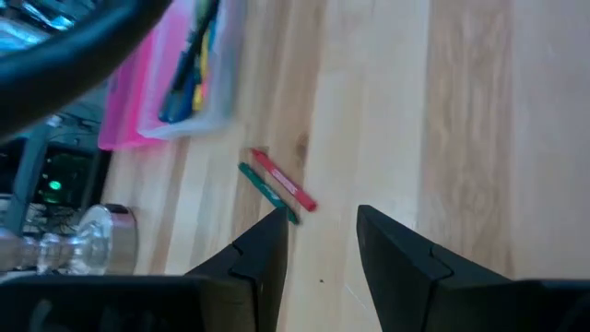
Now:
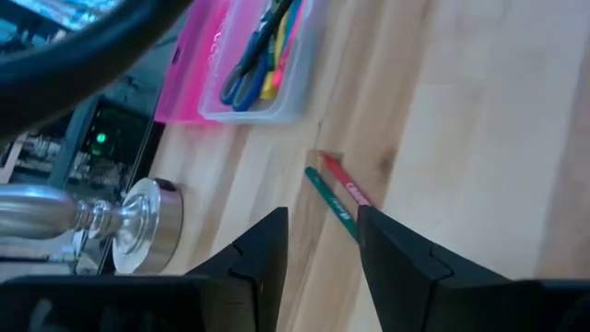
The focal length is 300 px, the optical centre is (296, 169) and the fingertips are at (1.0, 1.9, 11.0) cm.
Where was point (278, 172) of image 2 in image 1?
[217, 175]
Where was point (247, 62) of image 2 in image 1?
[177, 81]
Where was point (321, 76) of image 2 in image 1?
[244, 82]
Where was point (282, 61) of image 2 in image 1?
[208, 74]
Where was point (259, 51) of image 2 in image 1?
[186, 70]
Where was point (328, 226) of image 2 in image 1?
[263, 211]
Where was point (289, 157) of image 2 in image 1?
[225, 161]
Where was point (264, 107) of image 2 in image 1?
[198, 118]
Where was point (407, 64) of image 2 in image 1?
[309, 61]
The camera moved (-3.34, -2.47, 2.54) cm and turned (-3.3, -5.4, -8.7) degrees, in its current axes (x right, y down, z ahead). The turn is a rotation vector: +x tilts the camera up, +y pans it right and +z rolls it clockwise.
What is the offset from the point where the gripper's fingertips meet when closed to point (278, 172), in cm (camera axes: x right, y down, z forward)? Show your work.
In image 1: (217, 175)
Lens distortion: small
Without the rotation = (217, 175) rotated by (3.3, 5.4, 8.7) degrees = (248, 148)
Parallax in x = 248 - 278 = -30 px
Pixels from centre = 248 - 296 = -48 px
Depth = (focal length * move right - pixels from centre * move ahead) / parallax = (300 * (-3.34) - (-48) * 2.54) / (-30) = (-1002 - (-121.92)) / (-30) = -880.08 / (-30) = 29.3 cm
Right of the camera = (x - centre x) * depth / focal length = (278 - 296) * 29.3 / 300 = -1.8 cm
Down from the camera = (y - centre y) * depth / focal length = (172 - 169) * 29.3 / 300 = 0.3 cm
Offset = (right, down, depth) - fingertips = (-1.8, 0.3, 29.3) - (1.0, 1.9, 11.0) = (-2.8, -1.6, 18.3) cm
Would closing now pinch that exact spot? no
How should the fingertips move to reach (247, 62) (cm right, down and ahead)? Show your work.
In image 1: (177, 81)
Lens distortion: small
Without the rotation = (177, 81) rotated by (3.3, 5.4, 8.7) degrees = (222, 50)
Parallax in x = 222 - 247 = -25 px
Pixels from centre = 222 - 296 = -74 px
Depth = (focal length * move right - pixels from centre * move ahead) / parallax = (300 * (-3.34) - (-74) * 2.54) / (-25) = (-1002 - (-187.96)) / (-25) = -814.04 / (-25) = 32.6 cm
Right of the camera = (x - centre x) * depth / focal length = (247 - 296) * 32.6 / 300 = -5.3 cm
Down from the camera = (y - centre y) * depth / focal length = (62 - 169) * 32.6 / 300 = -11.6 cm
Offset = (right, down, depth) - fingertips = (-5.3, -11.6, 32.6) - (1.0, 1.9, 11.0) = (-6.3, -13.5, 21.6) cm
Would closing now pinch that exact spot? no
